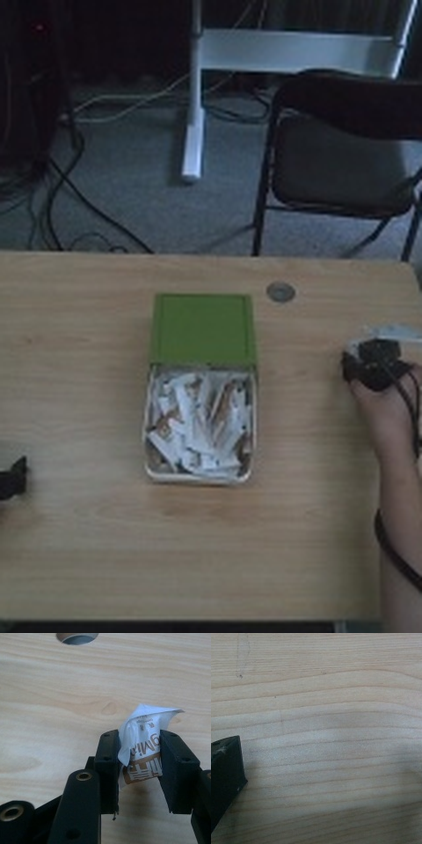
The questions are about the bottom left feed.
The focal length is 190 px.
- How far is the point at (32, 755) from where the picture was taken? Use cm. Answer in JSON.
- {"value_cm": 14.1}
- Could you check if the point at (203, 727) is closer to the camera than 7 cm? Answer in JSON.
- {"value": false}
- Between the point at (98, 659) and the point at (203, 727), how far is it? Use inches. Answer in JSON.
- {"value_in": 4.9}
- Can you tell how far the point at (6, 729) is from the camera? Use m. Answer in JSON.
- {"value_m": 0.155}
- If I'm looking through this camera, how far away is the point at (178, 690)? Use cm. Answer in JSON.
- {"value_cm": 16.9}
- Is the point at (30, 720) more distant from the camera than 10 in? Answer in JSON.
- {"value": false}
